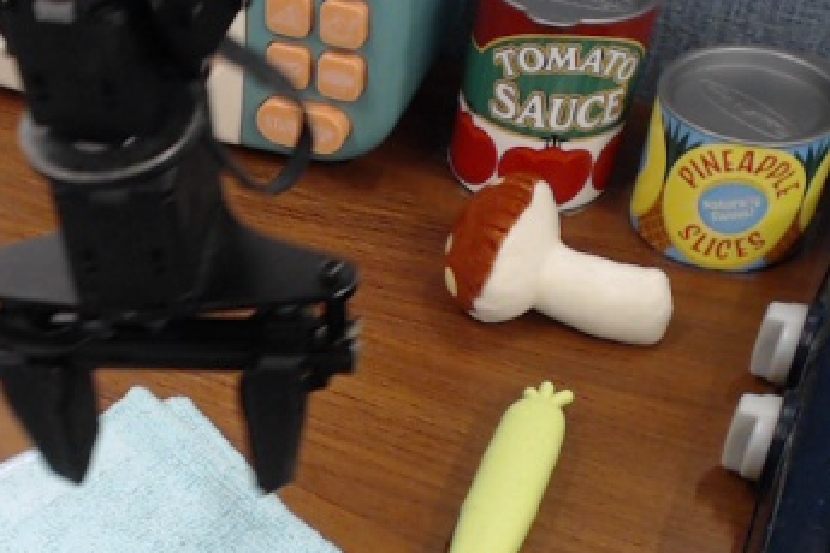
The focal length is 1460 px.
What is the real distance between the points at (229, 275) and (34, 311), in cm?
5.2
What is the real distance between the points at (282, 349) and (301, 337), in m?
0.006
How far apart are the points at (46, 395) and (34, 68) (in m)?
0.094
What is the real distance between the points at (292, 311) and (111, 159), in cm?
6.6
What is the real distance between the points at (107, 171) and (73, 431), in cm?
9.8
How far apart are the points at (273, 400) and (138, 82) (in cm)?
9.1
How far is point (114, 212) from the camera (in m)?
0.323
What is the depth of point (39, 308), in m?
0.368
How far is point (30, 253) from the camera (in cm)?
36.1
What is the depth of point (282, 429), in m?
0.363
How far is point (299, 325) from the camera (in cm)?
34.7
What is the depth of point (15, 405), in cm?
37.4
